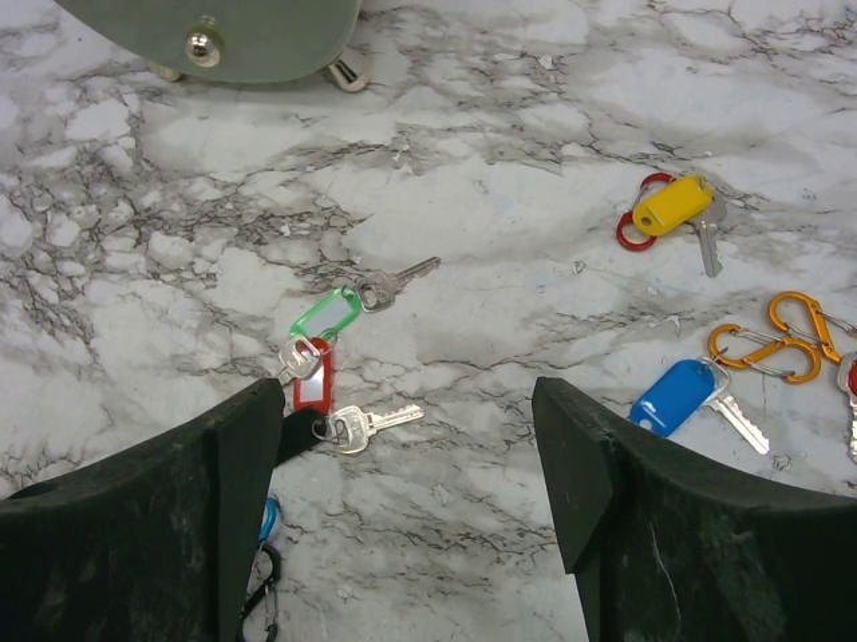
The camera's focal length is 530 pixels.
After rotating the image 360 degrees, does the blue-tagged key near (686, 384) appear to the left of the red-tagged key near (314, 393)?
no

Reading the image from its right edge, does the blue-tagged key near (686, 384) come later than the green-tagged key near (338, 308)?
no

If every pixel's x is replaced by image width minus x, does the yellow-tagged key near (686, 197) then sit to the right or left of the green-tagged key near (338, 308)?
left

Were the photo reflected across its horizontal midline, where would the yellow-tagged key near (686, 197) end up, right or left?
right

If fog creeps into the image from the top edge, which of the blue-tagged key near (686, 384) or the yellow-tagged key near (686, 197) is swallowed first?
the yellow-tagged key

